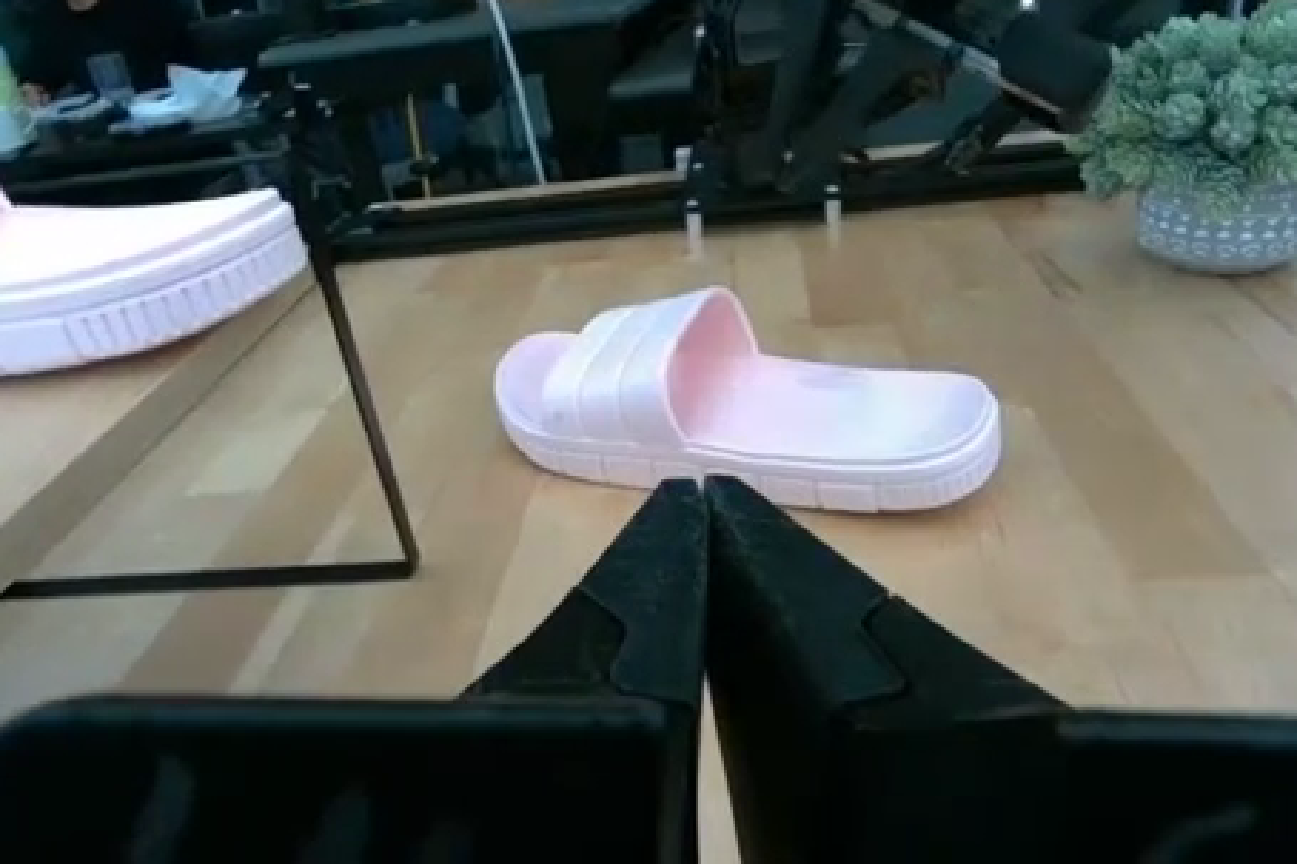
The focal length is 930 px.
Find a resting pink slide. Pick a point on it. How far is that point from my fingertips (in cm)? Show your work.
Where the fingertips would meet: pixel (703, 521), depth: about 11.0 cm
Resting pink slide: pixel (645, 397), depth: about 39.9 cm
Forward = object depth - fingertip depth = 39.9 - 11.0 = 28.9 cm
Right of the fingertips: about 0.2 cm
Down from the fingertips: about -0.3 cm
Total distance = sqrt(forward^2 + right^2 + down^2) = sqrt(28.9^2 + 0.2^2 + (-0.3)^2) = 28.9 cm
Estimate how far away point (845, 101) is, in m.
0.38
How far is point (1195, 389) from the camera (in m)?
0.43
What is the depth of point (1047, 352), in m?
0.48
